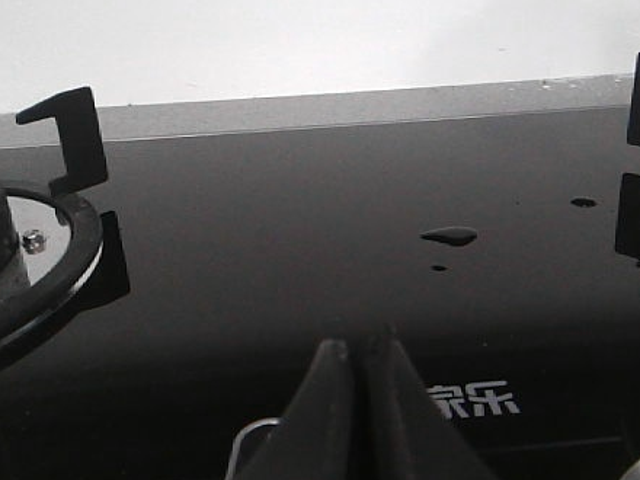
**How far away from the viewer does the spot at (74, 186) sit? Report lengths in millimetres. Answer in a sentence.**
The distance from the camera to the spot at (74, 186) is 366 mm.

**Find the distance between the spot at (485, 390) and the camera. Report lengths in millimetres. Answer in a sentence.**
Judging by eye, the spot at (485, 390) is 230 mm from the camera.

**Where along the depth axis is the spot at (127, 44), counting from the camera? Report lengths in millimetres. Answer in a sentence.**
The picture puts the spot at (127, 44) at a depth of 523 mm.

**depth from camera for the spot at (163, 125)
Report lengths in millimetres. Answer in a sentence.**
The distance from the camera to the spot at (163, 125) is 496 mm.

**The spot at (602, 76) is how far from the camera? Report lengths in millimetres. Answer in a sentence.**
Looking through the camera, the spot at (602, 76) is about 549 mm away.

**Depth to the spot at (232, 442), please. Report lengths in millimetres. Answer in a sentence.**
The camera depth at the spot at (232, 442) is 221 mm.

